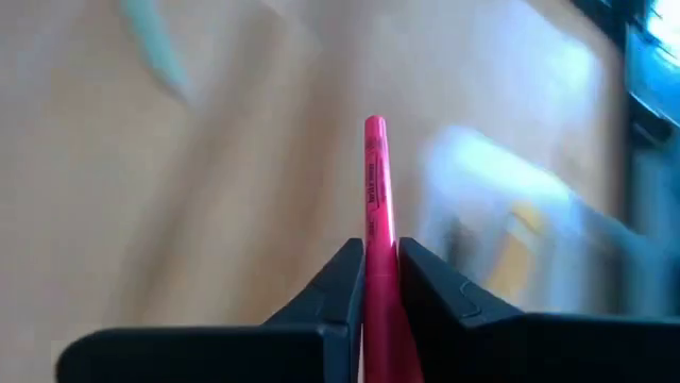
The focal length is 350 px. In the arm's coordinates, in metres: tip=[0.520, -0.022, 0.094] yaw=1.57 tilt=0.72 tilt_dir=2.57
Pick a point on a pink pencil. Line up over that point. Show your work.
Pink pencil: pixel (375, 213)
Where the gripper would land: (287, 261)
Offset right in the picture ≈ -0.004 m
Offset up in the picture ≈ 0.011 m
Picture right, in the arm's axes = (cos(yaw), sin(yaw)) = (cos(1.57), sin(1.57)) = (0.001, 1.000)
Picture up, in the arm's axes = (-sin(yaw), cos(yaw)) = (-1.000, 0.001)
Move = offset right × picture right + offset up × picture up = -0.004 × (0.001, 1.000) + 0.011 × (-1.000, 0.001) = (-0.011, -0.004) m
Goal = tip + move = (0.520, -0.022) + (-0.011, -0.004) = (0.509, -0.026) m
Length of the move = √((-0.011)² + (-0.004)²) = 0.012 m
Lined up already (within 0.02 m)? 0.012 < 0.02, so yes
